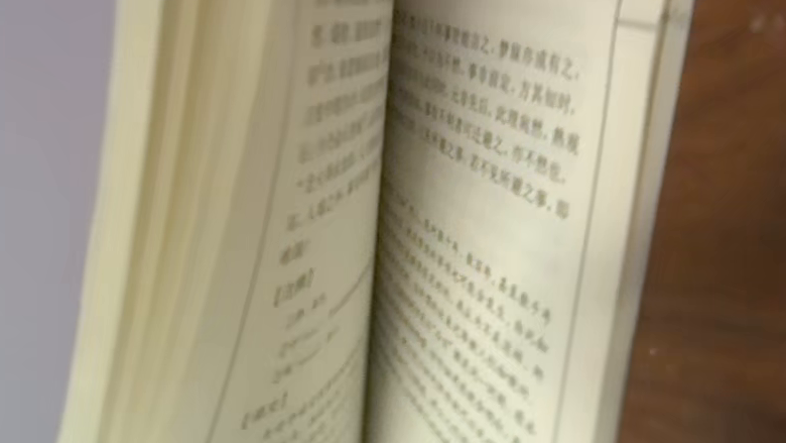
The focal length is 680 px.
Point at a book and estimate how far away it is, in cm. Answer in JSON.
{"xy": [427, 322], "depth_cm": 18.2}
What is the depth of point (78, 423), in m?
0.128
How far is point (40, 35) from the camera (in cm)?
54.5
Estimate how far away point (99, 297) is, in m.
0.118
